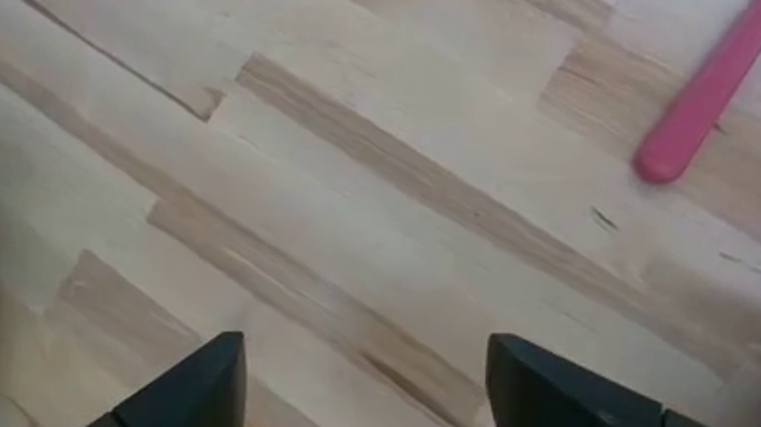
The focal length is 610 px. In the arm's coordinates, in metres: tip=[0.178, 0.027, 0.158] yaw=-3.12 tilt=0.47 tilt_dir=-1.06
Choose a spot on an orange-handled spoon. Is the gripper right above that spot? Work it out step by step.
Orange-handled spoon: pixel (671, 145)
Where the gripper would land: (437, 316)
Gap right in the picture ~ 0.099 m
Gap up in the picture ~ 0.075 m
Picture right, in the arm's axes = (cos(yaw), sin(yaw)) = (cos(-3.12), sin(-3.12)) = (-1.000, -0.022)
Picture up, in the arm's axes = (-sin(yaw), cos(yaw)) = (0.022, -1.000)
Move = gap right * picture right + gap up * picture up = 0.099 * (-1.000, -0.022) + 0.075 * (0.022, -1.000) = (-0.097, -0.077) m
Goal = tip + move = (0.178, 0.027) + (-0.097, -0.077) = (0.081, -0.050) m
Length of the move = sqrt((-0.097)**2 + (-0.077)**2) = 0.124 m
Lined up (within 0.02 m)? 0.124 >= 0.02, so no
